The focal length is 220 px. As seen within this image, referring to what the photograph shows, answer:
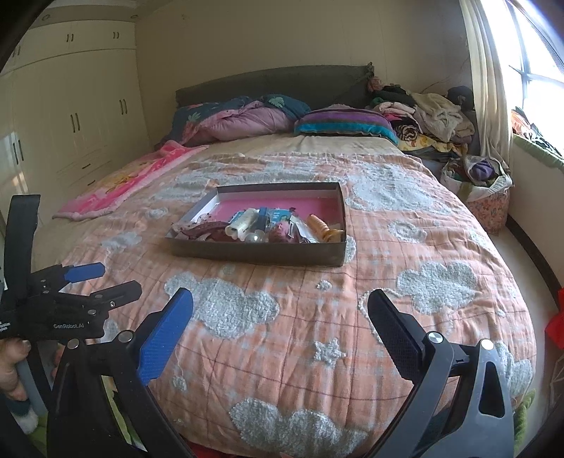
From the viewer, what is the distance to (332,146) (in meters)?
0.953

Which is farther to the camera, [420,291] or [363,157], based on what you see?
[363,157]

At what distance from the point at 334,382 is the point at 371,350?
0.175ft

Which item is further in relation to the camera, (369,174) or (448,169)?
(448,169)

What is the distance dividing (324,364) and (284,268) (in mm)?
154

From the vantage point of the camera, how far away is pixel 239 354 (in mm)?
209

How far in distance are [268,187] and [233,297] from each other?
0.964ft

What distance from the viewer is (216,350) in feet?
0.700

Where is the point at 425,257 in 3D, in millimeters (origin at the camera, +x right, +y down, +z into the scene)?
(232, 42, 288)

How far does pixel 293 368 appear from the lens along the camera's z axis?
0.629ft

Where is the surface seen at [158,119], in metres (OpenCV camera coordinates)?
(-1.652, -1.508, 2.305)

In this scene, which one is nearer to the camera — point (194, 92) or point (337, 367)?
point (337, 367)

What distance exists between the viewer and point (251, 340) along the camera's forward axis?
22.4 cm

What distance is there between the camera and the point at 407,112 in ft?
4.154

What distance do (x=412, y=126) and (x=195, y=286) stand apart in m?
1.723

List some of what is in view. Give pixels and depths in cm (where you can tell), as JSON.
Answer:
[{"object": "shallow grey box", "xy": [257, 252], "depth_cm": 31.1}, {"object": "window", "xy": [529, 70]}, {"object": "orange checked quilt", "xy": [317, 317], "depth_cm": 23.9}, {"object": "wardrobe", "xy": [71, 116]}, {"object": "cream clip", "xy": [243, 222], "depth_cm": 35.4}]

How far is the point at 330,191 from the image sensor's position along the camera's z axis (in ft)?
1.546

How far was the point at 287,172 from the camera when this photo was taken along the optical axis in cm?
66.0
